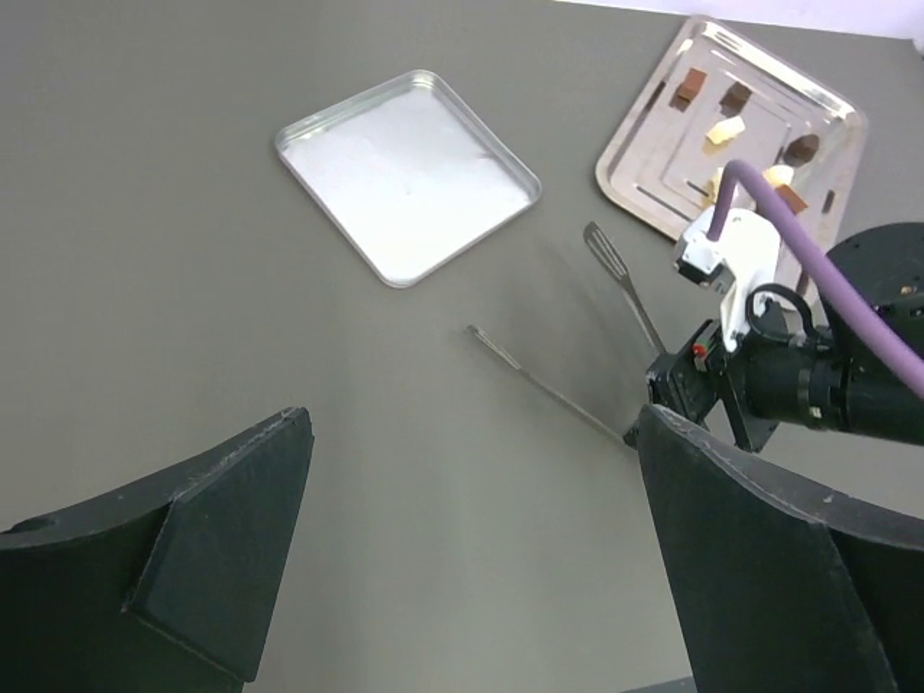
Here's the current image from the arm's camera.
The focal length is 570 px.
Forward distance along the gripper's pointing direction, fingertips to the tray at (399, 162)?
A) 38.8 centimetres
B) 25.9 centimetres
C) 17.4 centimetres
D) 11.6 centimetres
A
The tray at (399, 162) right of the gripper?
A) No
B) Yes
A
